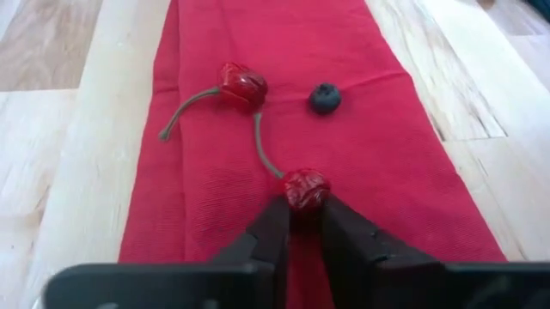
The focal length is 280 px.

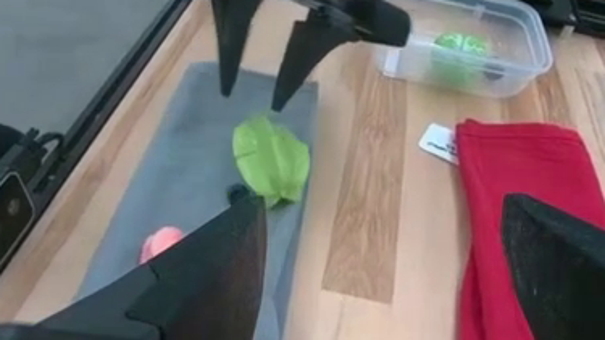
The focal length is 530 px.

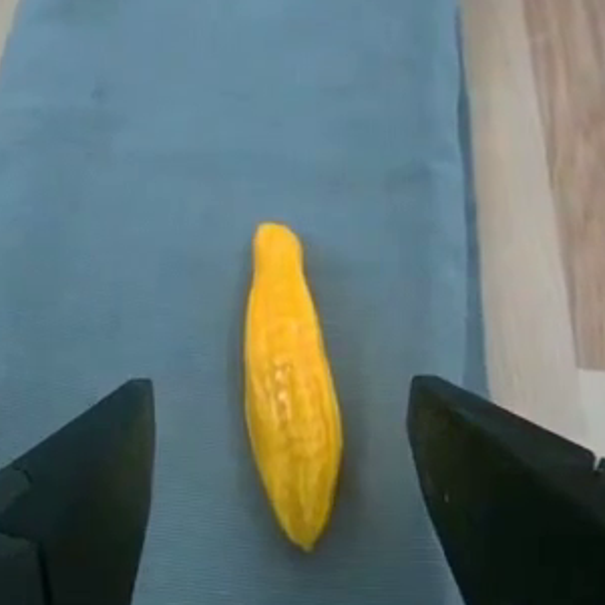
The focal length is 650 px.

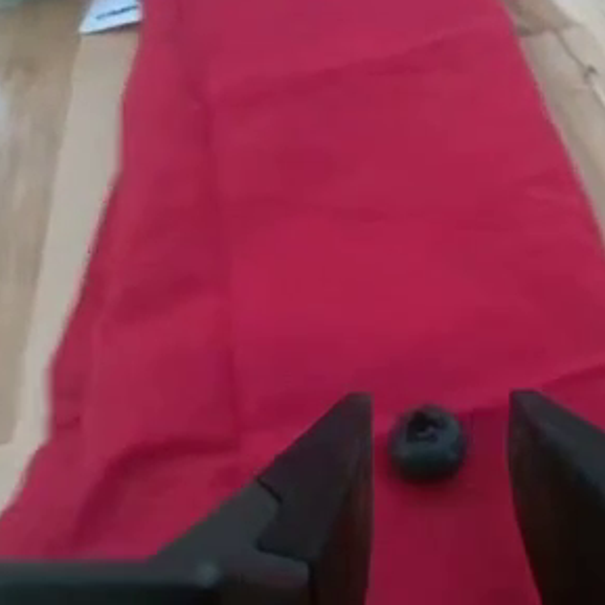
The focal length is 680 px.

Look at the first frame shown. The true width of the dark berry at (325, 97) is 0.015 m.
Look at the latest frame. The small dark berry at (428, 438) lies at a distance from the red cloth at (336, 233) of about 0.061 m.
